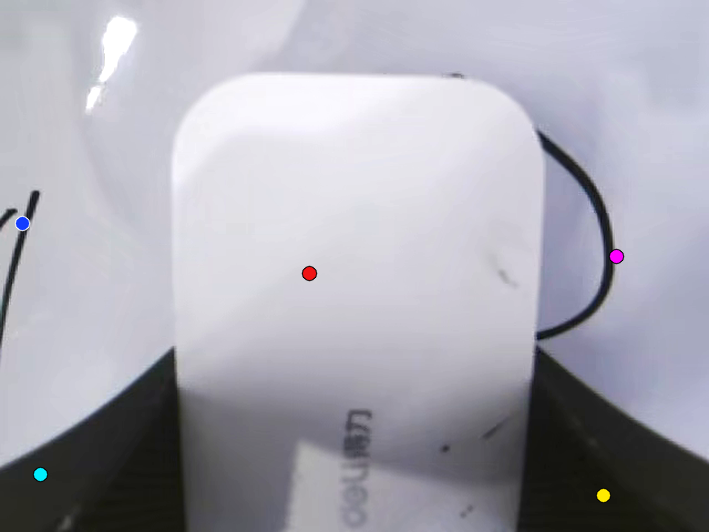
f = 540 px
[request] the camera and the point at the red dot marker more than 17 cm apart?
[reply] No
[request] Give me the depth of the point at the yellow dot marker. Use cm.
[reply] 6.7 cm
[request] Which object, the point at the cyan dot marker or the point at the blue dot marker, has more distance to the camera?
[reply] The point at the blue dot marker
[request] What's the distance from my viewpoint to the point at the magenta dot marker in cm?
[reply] 12.3 cm
